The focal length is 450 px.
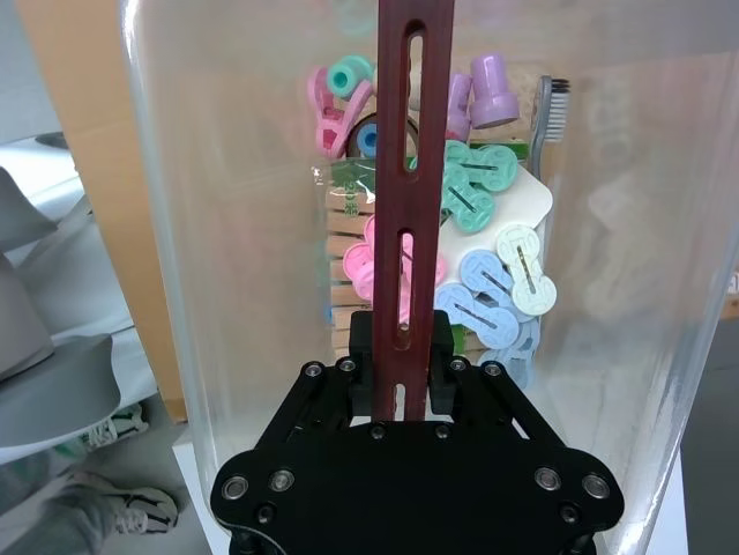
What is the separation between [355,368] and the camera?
0.502 ft

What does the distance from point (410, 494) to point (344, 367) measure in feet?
0.18

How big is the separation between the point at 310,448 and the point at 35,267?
61.3cm

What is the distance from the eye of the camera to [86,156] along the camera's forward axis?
421mm

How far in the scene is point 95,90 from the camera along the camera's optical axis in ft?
1.33

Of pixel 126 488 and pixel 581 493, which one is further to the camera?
pixel 126 488

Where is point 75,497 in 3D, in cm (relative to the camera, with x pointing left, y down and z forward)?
(65.7, 49.5, 101.1)

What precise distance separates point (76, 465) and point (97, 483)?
69mm

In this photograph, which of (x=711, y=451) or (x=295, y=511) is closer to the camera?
(x=295, y=511)

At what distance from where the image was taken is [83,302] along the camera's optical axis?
0.59 metres

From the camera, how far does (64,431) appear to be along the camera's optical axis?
0.44 meters

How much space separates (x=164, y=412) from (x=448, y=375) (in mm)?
1081

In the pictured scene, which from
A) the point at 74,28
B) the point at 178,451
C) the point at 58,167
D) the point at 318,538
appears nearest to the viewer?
the point at 318,538

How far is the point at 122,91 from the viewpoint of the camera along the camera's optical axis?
405mm

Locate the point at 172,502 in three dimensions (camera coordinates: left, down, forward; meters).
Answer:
(0.479, 0.552, 1.106)

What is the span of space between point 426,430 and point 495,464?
0.064ft

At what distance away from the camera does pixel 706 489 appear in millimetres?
1101

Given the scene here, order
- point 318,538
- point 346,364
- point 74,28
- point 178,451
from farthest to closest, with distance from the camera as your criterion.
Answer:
point 178,451
point 74,28
point 346,364
point 318,538

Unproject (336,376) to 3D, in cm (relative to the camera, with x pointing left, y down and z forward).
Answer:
(1.0, 3.3, 15.1)

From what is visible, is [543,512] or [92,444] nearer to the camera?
[543,512]

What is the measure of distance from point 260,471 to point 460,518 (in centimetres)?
4.9

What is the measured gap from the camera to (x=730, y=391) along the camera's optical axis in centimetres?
102.9

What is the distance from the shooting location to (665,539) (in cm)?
46.3
